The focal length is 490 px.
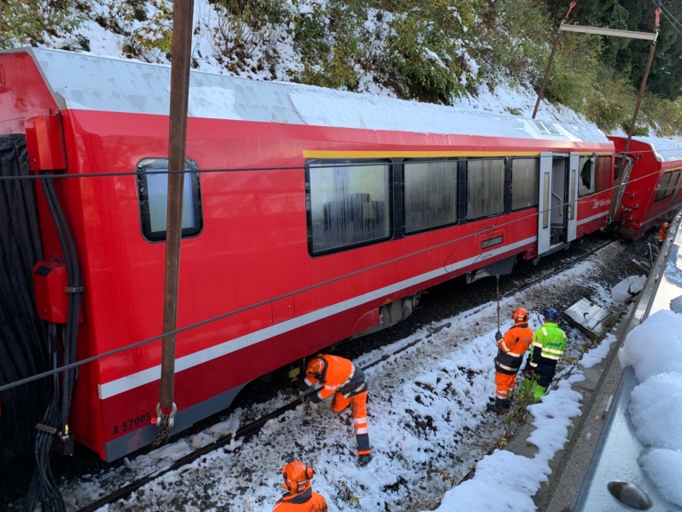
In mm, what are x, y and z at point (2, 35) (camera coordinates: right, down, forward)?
(-5172, -3374, 7437)

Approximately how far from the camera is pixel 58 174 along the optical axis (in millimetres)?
3152

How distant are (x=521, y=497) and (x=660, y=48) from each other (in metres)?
36.9

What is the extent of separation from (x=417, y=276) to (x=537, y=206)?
157 inches

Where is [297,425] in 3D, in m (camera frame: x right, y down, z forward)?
(-0.44, 1.71, 4.93)

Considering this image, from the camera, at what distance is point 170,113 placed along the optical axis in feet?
10.1

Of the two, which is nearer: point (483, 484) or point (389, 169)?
point (483, 484)

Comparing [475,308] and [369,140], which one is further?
[475,308]

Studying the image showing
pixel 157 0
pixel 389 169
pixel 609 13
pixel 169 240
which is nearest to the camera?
pixel 169 240

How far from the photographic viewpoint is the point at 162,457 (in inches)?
170

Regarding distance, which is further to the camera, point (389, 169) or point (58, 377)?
point (389, 169)

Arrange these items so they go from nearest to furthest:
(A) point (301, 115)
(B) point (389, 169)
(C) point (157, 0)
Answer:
1. (A) point (301, 115)
2. (B) point (389, 169)
3. (C) point (157, 0)

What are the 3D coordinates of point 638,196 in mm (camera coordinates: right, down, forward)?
(8438, -1675, 13702)

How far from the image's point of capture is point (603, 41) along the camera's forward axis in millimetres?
26762

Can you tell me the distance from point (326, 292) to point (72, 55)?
9.81 ft

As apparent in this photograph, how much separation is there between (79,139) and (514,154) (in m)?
6.74

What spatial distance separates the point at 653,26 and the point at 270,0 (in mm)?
27726

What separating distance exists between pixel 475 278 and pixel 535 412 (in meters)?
4.12

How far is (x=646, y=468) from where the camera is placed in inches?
48.4

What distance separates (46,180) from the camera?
3.15m

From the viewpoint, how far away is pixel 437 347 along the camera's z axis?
6.72 metres

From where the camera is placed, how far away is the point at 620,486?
3.90 ft

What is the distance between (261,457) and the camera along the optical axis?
4.46 m
